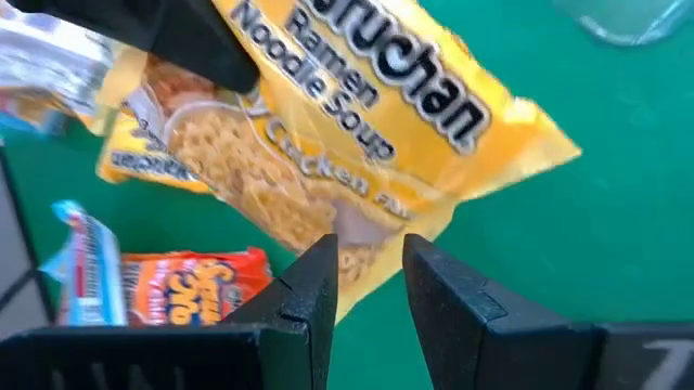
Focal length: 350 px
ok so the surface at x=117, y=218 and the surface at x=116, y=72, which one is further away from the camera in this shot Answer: The surface at x=117, y=218 is the more distant one.
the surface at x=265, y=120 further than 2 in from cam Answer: yep
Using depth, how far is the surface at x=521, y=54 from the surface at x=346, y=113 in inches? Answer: It comes to 7.1 in.
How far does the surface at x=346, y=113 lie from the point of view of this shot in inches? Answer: The camera is 4.4 in from the surface at x=346, y=113.
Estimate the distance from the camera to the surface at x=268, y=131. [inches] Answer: Its depth is about 5.0 in.
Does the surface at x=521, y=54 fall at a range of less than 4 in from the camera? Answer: nope
